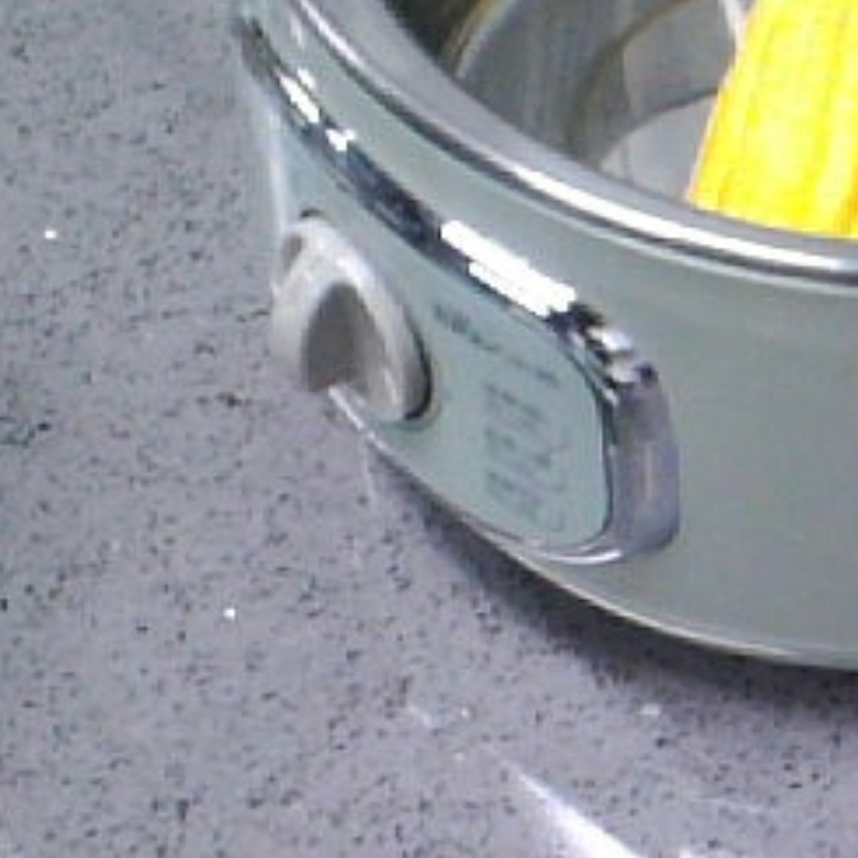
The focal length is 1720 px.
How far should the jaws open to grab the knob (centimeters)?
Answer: 3.6cm
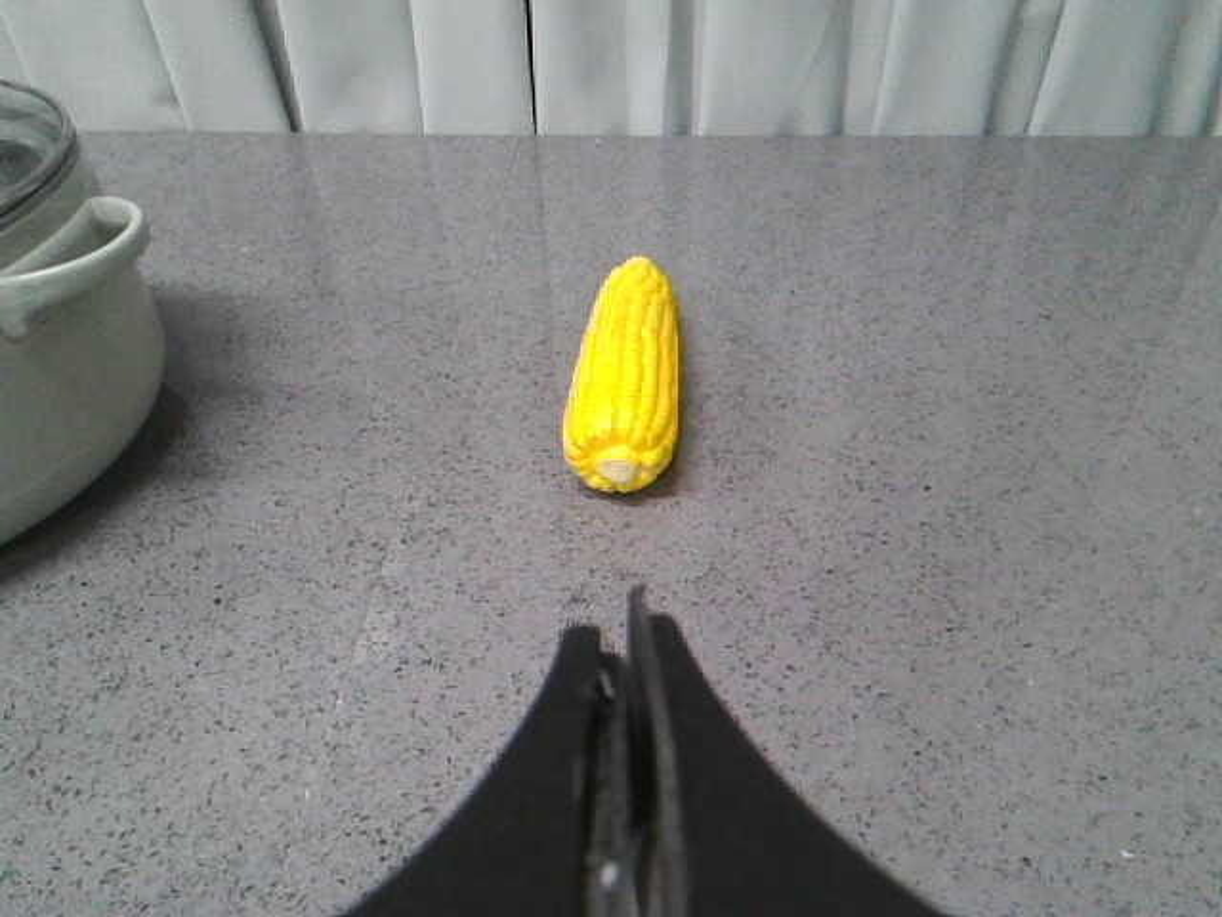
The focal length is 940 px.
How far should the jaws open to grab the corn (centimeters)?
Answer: 4.9cm
